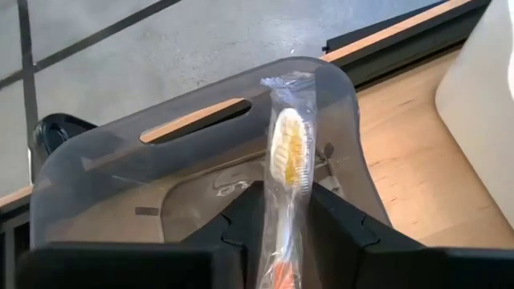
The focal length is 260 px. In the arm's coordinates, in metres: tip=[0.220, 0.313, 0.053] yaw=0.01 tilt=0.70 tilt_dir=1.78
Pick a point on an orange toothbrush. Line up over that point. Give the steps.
Orange toothbrush: pixel (287, 152)
Spot straight below the gripper: (283, 192)
Error right in the image ≈ 0.002 m
Error up in the image ≈ 0.014 m
Image right, in the arm's axes = (cos(yaw), sin(yaw)) = (cos(0.01), sin(0.01)) = (1.000, 0.010)
Image up, in the arm's axes = (-sin(yaw), cos(yaw)) = (-0.010, 1.000)
Move = error right × image right + error up × image up = 0.002 × (1.000, 0.010) + 0.014 × (-0.010, 1.000) = (0.002, 0.014) m
New position = tip + move = (0.220, 0.313) + (0.002, 0.014) = (0.222, 0.327) m
Length of the move = √(0.002² + 0.014²) = 0.014 m
Already lined up (within 0.02 m)? 0.014 < 0.02, so yes
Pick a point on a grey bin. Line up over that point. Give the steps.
Grey bin: pixel (193, 173)
Spot straight below the gripper: (283, 192)
Error right in the image ≈ -0.067 m
Error up in the image ≈ 0.024 m
Image right, in the arm's axes = (cos(yaw), sin(yaw)) = (cos(0.01), sin(0.01)) = (1.000, 0.010)
Image up, in the arm's axes = (-sin(yaw), cos(yaw)) = (-0.010, 1.000)
Move = error right × image right + error up × image up = -0.067 × (1.000, 0.010) + 0.024 × (-0.010, 1.000) = (-0.067, 0.023) m
New position = tip + move = (0.220, 0.313) + (-0.067, 0.023) = (0.153, 0.336) m
Length of the move = √((-0.067)² + 0.023²) = 0.071 m
Already lined up (within 0.02 m)? 0.071 ≥ 0.02, so no
